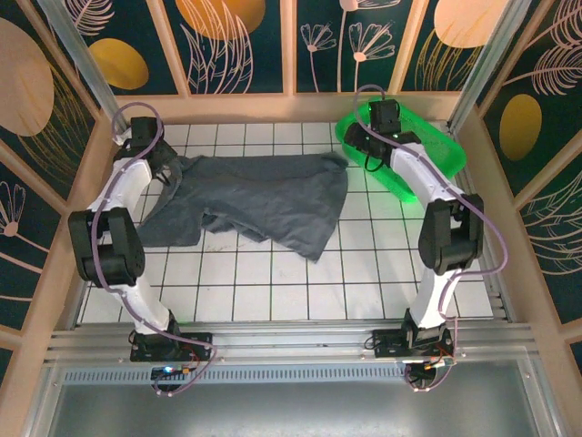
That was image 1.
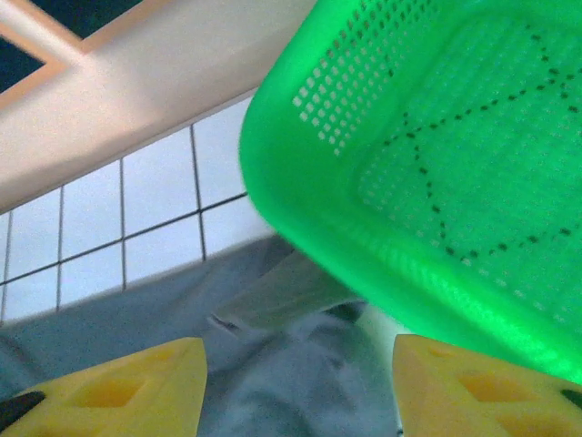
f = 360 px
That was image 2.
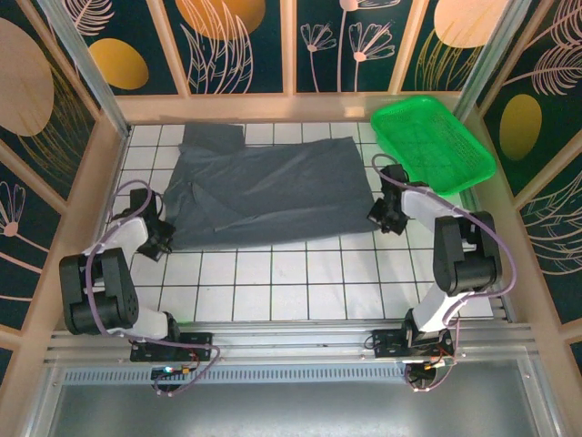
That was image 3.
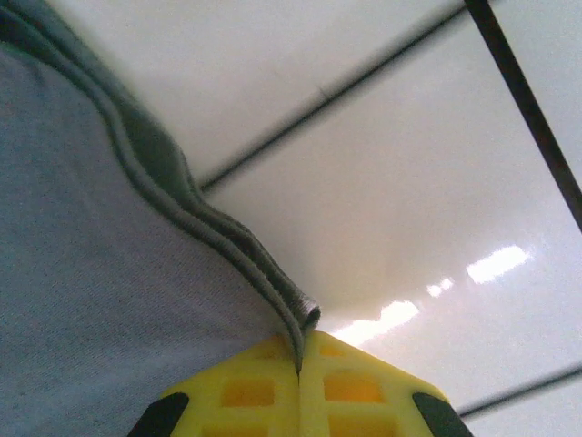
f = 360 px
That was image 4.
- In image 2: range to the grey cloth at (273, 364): 27.6 cm
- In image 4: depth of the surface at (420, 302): 10.1 cm
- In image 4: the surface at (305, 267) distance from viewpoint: 10.2 cm
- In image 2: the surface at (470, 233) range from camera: 24.1 cm
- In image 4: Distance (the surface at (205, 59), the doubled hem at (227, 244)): 4.8 cm
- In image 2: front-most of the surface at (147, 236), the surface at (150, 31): The surface at (150, 31)
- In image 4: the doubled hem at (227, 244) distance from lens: 9.8 cm
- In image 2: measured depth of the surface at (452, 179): 25.3 cm
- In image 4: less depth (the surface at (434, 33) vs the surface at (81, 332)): The surface at (434, 33)
